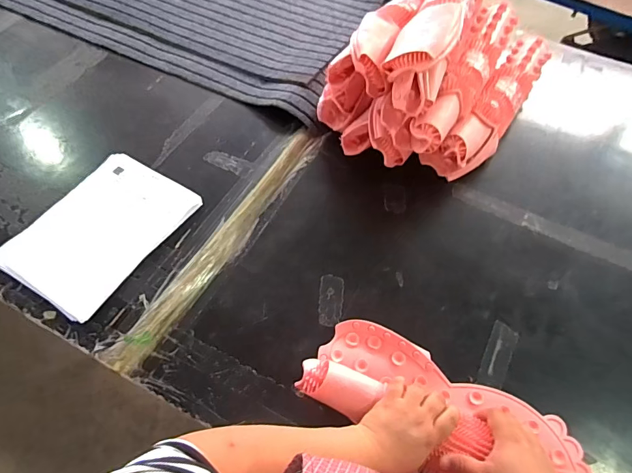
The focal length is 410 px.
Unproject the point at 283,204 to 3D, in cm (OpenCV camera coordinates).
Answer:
(-6.5, -6.0, 82.6)

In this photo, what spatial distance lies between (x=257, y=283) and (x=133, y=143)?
42.3cm

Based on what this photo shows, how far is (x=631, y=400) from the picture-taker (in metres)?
0.605

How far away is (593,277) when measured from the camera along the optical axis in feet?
2.429

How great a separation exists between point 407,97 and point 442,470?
60.2cm

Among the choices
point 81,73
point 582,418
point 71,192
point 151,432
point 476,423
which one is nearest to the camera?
point 476,423

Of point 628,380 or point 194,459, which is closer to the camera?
point 194,459

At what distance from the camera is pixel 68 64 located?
1.049 meters

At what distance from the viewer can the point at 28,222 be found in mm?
770

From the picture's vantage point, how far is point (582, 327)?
0.676m

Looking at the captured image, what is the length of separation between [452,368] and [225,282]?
0.409 metres

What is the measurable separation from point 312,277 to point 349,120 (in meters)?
0.366

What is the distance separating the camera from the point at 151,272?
2.315 feet

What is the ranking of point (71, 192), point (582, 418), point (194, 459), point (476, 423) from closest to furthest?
point (194, 459), point (476, 423), point (582, 418), point (71, 192)

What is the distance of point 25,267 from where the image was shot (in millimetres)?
708

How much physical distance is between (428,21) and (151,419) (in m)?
1.482

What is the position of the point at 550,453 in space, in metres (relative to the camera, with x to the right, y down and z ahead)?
(0.332, 0.310, 0.552)

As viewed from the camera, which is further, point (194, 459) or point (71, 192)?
point (71, 192)

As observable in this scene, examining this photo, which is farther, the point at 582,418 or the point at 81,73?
the point at 81,73

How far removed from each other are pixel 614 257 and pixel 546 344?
254 millimetres

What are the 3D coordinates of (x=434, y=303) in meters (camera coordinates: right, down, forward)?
(0.208, 0.120, 0.711)

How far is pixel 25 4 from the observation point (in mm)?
1176

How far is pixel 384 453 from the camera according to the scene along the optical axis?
458 mm
